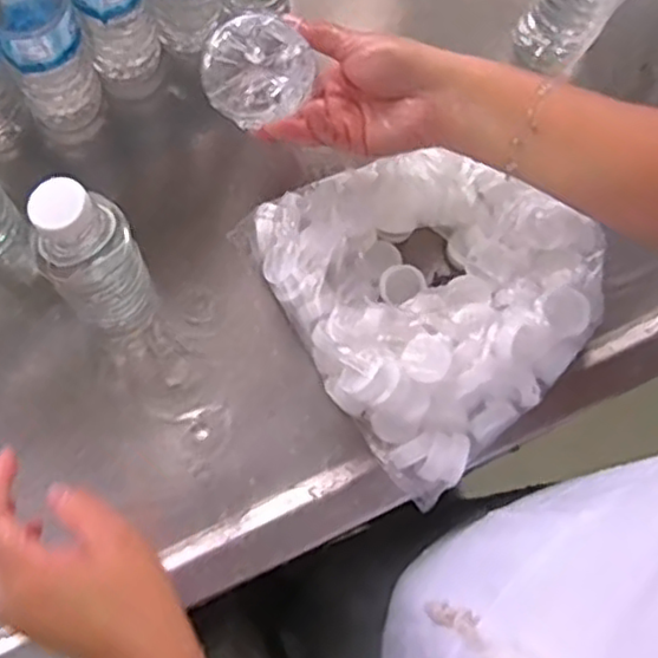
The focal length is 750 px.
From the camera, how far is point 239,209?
2.267ft

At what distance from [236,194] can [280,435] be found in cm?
26.3

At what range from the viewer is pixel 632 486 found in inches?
14.79

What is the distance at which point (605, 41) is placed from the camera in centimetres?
62.0

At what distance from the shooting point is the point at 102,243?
399 mm

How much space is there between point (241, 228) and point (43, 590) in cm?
29.2

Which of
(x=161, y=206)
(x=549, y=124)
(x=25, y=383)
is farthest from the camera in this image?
(x=161, y=206)

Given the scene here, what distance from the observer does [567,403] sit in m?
0.534

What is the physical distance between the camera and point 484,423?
500 millimetres

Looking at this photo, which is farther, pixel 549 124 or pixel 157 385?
pixel 157 385

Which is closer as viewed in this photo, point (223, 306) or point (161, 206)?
point (223, 306)

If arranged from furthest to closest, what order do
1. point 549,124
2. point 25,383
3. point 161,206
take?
point 161,206, point 25,383, point 549,124

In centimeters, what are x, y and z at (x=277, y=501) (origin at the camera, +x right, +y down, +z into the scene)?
(-3.6, 11.1, 50.0)

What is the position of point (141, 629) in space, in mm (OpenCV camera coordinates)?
(-90, 142, 361)

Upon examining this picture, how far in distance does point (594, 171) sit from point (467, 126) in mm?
75

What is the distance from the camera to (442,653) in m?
0.361

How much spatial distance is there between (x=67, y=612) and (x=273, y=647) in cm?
88.6

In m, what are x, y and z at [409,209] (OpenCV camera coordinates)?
(0.055, -0.086, 0.538)

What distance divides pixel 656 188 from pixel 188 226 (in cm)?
31.1

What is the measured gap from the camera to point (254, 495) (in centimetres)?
50.1

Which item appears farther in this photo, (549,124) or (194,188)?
(194,188)

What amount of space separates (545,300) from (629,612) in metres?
0.238

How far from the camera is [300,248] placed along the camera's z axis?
0.518 m
